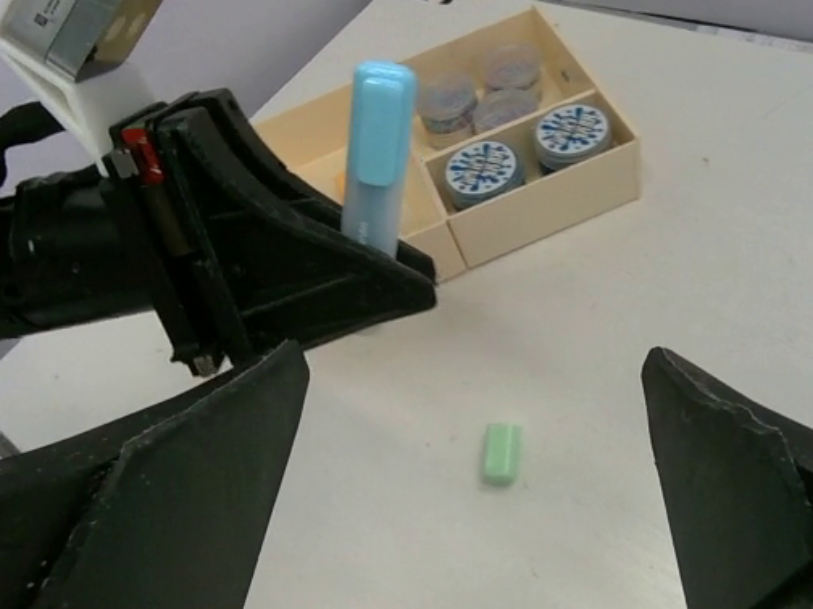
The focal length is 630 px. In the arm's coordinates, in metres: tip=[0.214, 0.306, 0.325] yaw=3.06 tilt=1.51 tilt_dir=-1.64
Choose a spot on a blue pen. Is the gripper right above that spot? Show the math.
Blue pen: at (379, 155)
Where the gripper would land: (599, 600)
Error right in the picture ≈ -0.048 m
Error up in the picture ≈ 0.113 m
Picture right, in the arm's axes = (cos(yaw), sin(yaw)) = (cos(3.06), sin(3.06)) = (-0.997, 0.082)
Picture up, in the arm's axes = (-sin(yaw), cos(yaw)) = (-0.082, -0.997)
Move = error right * picture right + error up * picture up = -0.048 * (-0.997, 0.082) + 0.113 * (-0.082, -0.997) = (0.039, -0.117) m
Target = tip + move = (0.214, 0.306) + (0.039, -0.117) = (0.253, 0.189) m
Length of the move = sqrt(0.039^2 + (-0.117)^2) = 0.123 m
Lined up (within 0.02 m)? 0.123 >= 0.02, so no
